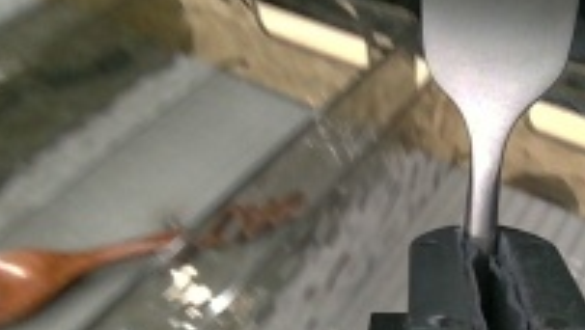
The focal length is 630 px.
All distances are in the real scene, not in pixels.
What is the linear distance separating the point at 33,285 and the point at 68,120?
118 mm

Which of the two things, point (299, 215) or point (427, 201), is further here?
point (427, 201)

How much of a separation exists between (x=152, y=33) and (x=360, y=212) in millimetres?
213

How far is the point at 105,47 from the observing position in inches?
15.83

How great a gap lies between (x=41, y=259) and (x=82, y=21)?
141 mm

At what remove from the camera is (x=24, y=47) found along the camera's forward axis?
1.209 ft

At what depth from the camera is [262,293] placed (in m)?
0.23

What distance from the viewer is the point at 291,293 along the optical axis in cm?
25.0

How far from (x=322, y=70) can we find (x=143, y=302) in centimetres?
19.6

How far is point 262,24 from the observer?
1.299ft

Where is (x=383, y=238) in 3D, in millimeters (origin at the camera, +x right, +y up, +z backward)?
(44, -36, -301)

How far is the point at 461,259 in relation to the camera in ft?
0.28

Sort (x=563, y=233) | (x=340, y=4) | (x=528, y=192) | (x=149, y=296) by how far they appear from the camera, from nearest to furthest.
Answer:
(x=149, y=296)
(x=563, y=233)
(x=528, y=192)
(x=340, y=4)

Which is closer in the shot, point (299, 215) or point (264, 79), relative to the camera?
point (299, 215)

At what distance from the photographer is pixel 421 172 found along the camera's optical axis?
1.028 ft

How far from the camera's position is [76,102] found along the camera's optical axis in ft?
1.30

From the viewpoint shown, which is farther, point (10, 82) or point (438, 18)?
point (10, 82)

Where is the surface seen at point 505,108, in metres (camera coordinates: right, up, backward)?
(0.029, 0.008, -0.084)

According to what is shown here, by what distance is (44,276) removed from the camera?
31.3cm

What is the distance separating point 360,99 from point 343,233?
0.216ft

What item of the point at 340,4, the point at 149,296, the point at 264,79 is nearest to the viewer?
the point at 149,296

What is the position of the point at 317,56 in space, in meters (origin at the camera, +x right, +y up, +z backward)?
(0.016, 0.063, -0.380)

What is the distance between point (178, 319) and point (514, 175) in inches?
7.30
